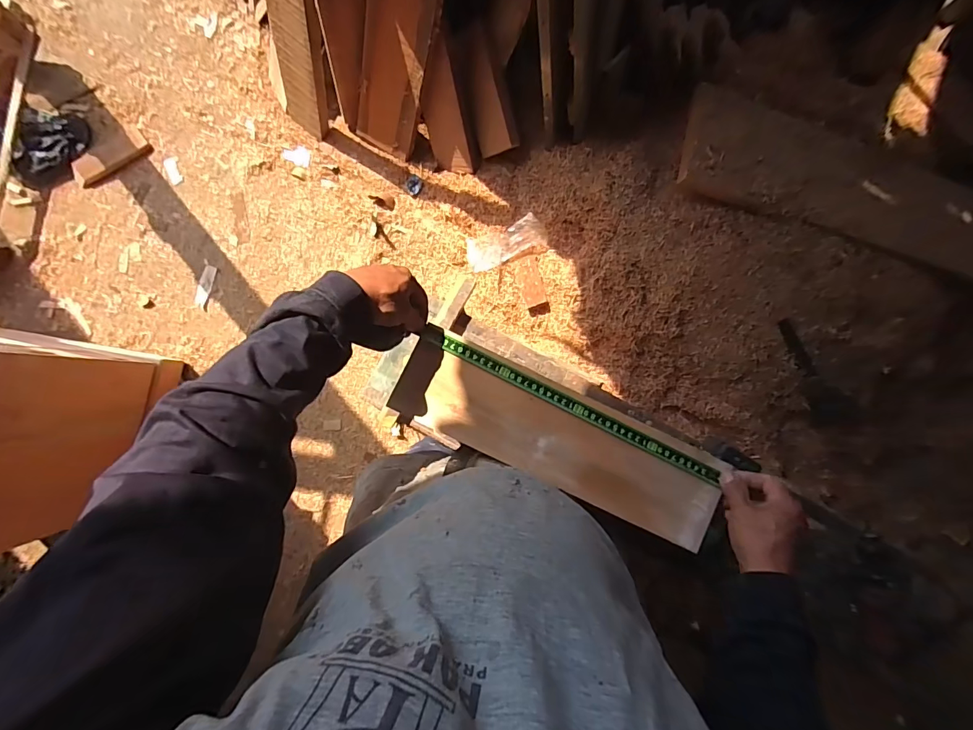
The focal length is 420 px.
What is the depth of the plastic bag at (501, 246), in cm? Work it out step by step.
Endpoints: (467, 260), (544, 228)
Physical size: about 24.5 cm
Size in the image = sqrt((544 - 467)^2 + (260 - 228)^2) = 83 px
Depth = focal length * physical size / size in the image = 420 * 24.5 / 83 = 124.0 cm
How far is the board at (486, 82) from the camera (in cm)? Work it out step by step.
Endpoints: (473, 24), (501, 154)
Physical size: about 37.9 cm
Size in the image = sqrt((501 - 473)^2 + (154 - 24)^2) = 133 px
Depth = focal length * physical size / size in the image = 420 * 37.9 / 133 = 119.7 cm
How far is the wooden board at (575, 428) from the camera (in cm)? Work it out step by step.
Endpoints: (404, 367), (714, 513)
Physical size: about 40.9 cm
Size in the image = sqrt((714 - 404)^2 + (513 - 367)^2) = 343 px
Depth = focal length * physical size / size in the image = 420 * 40.9 / 343 = 50.1 cm
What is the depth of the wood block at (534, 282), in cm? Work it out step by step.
Endpoints: (523, 257), (540, 313)
Physical size: about 16.7 cm
Size in the image = sqrt((540 - 523)^2 + (313 - 257)^2) = 59 px
Depth = focal length * physical size / size in the image = 420 * 16.7 / 59 = 118.9 cm
